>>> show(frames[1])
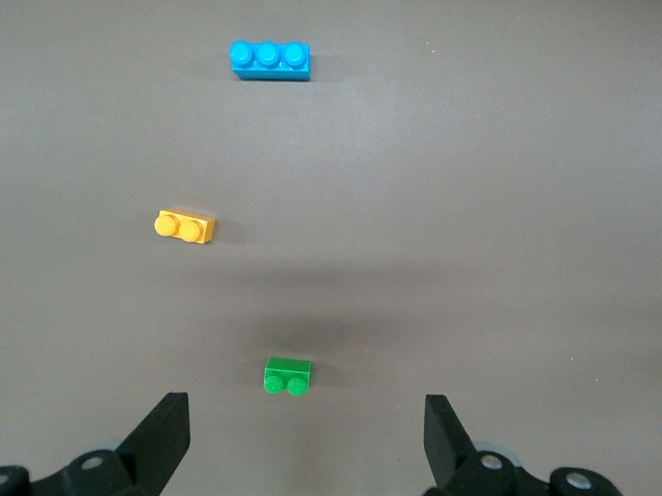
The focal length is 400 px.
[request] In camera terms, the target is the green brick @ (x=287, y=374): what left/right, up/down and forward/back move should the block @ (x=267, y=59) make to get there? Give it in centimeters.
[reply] 1.5 centimetres right; 39.8 centimetres down; 8.1 centimetres forward.
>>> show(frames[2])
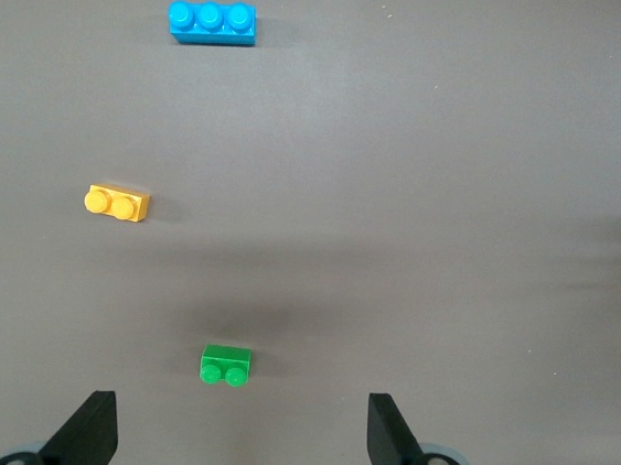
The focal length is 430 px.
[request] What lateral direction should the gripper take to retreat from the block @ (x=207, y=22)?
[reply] Right.
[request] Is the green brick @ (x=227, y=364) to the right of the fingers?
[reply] No.
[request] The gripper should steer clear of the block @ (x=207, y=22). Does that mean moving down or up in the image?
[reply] Down.
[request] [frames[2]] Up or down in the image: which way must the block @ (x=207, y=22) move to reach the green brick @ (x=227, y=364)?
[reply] Down.
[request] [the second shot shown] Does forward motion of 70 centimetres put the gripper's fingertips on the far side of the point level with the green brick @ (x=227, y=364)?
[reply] Yes.
